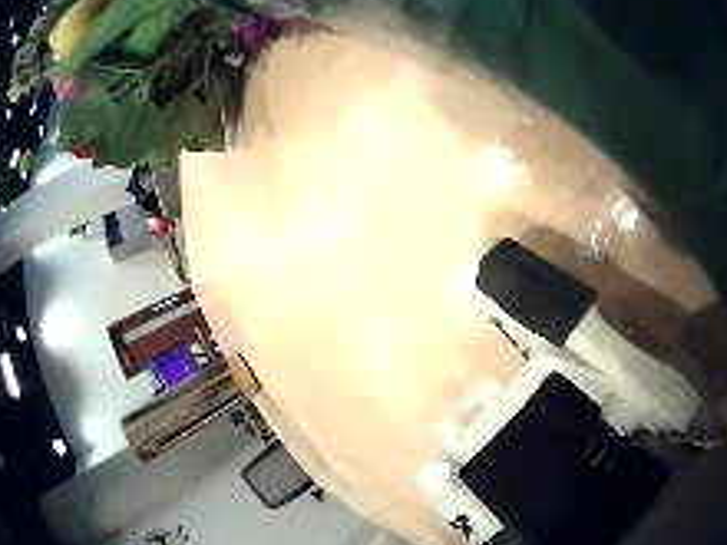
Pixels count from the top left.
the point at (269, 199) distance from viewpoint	15.5 cm
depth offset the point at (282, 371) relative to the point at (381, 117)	20.0 cm
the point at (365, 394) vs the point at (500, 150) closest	the point at (500, 150)
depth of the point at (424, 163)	7.6 cm
